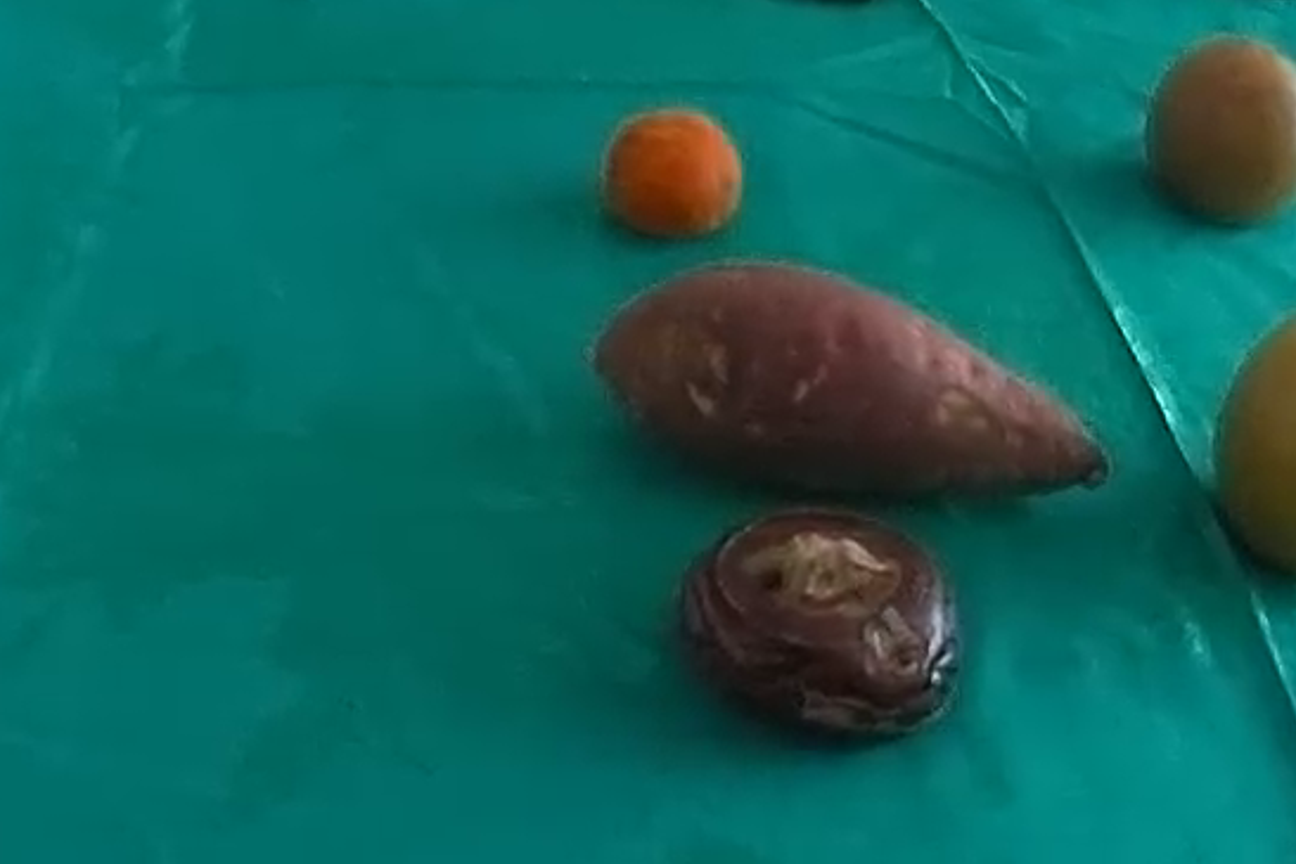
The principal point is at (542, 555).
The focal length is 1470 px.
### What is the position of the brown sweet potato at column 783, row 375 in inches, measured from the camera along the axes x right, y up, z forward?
[1.7, 1.1, 9.8]

